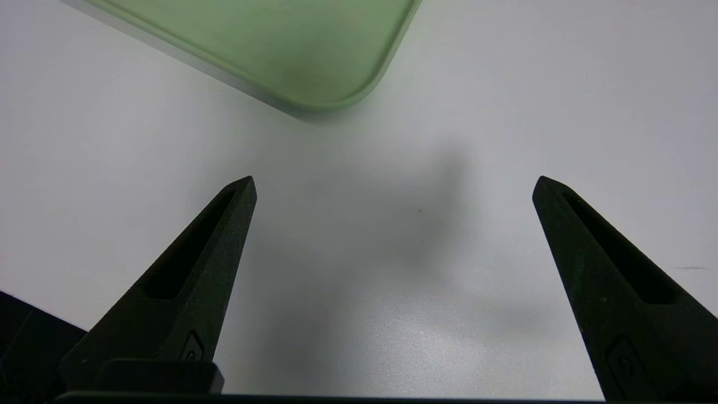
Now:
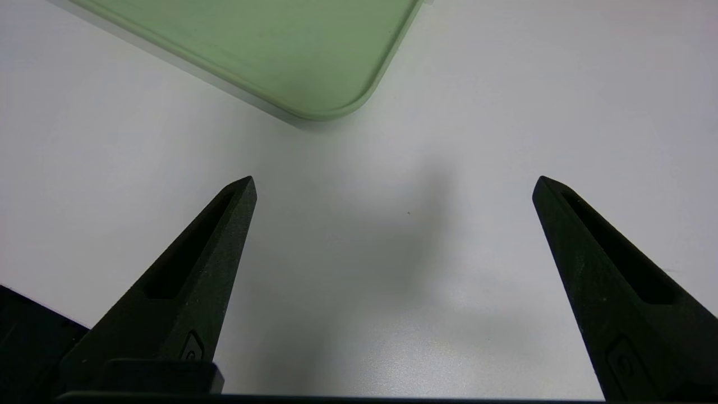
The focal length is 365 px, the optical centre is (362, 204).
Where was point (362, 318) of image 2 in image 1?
[368, 315]
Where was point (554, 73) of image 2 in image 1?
[573, 52]
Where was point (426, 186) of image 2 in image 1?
[434, 179]
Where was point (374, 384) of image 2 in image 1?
[381, 378]
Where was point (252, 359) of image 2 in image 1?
[259, 357]
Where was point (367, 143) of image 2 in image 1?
[372, 134]
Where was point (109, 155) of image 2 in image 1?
[103, 152]
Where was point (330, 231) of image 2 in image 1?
[334, 228]
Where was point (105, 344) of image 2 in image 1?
on the gripper
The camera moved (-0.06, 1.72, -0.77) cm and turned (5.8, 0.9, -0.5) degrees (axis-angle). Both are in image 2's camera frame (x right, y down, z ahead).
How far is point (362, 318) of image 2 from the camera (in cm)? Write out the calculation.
Match in image 1: (368, 315)
Lens distortion: small
Corrected for the turn = (368, 315) rotated by (-5.8, -0.9, 0.5) degrees = (361, 357)
Parallax in y = 357 - 318 = 39 px
Pixels from centre = 357 - 204 = 153 px
Depth = (focal length * move down - pixels from centre * move ahead) / parallax = (365 * 1.72 - 153 * (-0.77)) / 39 = (627.8 - (-117.81)) / 39 = 745.61 / 39 = 19.1 cm
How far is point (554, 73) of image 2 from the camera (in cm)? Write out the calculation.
Match in image 1: (573, 52)
Lens distortion: small
Corrected for the turn = (573, 52) rotated by (-5.8, -0.9, 0.5) degrees = (559, 97)
Parallax in y = 97 - 73 = 24 px
Pixels from centre = 97 - 204 = -107 px
Depth = (focal length * move down - pixels from centre * move ahead) / parallax = (365 * 1.72 - (-107) * (-0.77)) / 24 = (627.8 - 82.39) / 24 = 545.41 / 24 = 22.7 cm
